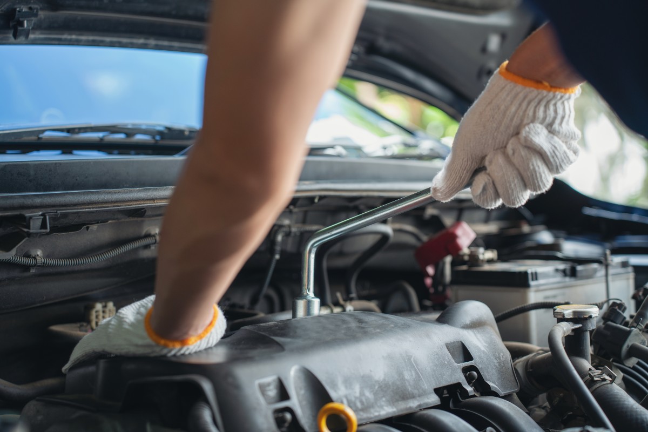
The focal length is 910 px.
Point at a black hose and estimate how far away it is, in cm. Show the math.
Pixel: (278, 254)
Edge pixels: (249, 306), (297, 224)
Size in the image = √((297 - 249)² + (306 - 224)²) = 95 px
Physical size ≈ 13.9 cm
Depth = focal length · physical size / size in the image = 910 · 13.9 / 95 = 133.1 cm
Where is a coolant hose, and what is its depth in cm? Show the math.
Pixel: (526, 309)
Edge pixels: (495, 317), (568, 302)
Size in the image = √((568 - 495)² + (317 - 302)²) = 75 px
Physical size ≈ 10.0 cm
Depth = focal length · physical size / size in the image = 910 · 10.0 / 75 = 121.3 cm
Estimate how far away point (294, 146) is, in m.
0.729
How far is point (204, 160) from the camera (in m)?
0.736
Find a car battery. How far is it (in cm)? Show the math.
Pixel: (540, 288)
Edge pixels: (451, 296), (634, 284)
Size in the image = √((634 - 451)² + (296 - 284)²) = 183 px
Physical size ≈ 26.8 cm
Depth = focal length · physical size / size in the image = 910 · 26.8 / 183 = 133.3 cm
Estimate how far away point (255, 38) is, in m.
0.701
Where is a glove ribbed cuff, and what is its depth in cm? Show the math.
Pixel: (181, 341)
Edge pixels: (147, 334), (213, 329)
Size in the image = √((213 - 147)² + (334 - 329)²) = 66 px
Physical size ≈ 6.4 cm
Depth = focal length · physical size / size in the image = 910 · 6.4 / 66 = 88.2 cm
